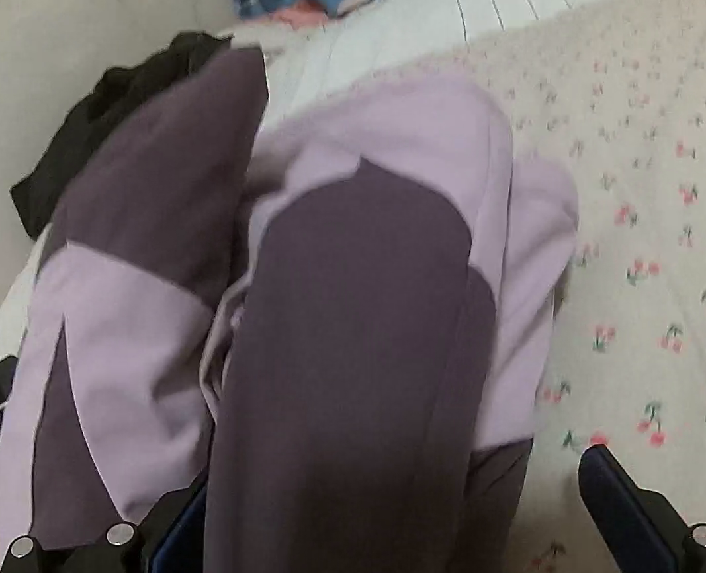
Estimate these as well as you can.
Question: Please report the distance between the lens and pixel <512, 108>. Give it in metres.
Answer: Estimated at 0.306 metres.

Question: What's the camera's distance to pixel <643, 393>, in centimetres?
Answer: Pixel <643, 393> sits about 12.6 centimetres away.

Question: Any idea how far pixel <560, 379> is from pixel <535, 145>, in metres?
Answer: Straight line: 0.180 metres.

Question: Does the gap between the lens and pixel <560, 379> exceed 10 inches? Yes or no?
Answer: no

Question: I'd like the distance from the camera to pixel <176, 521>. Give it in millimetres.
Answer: Maybe 73 millimetres.

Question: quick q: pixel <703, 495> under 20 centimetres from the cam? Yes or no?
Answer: yes

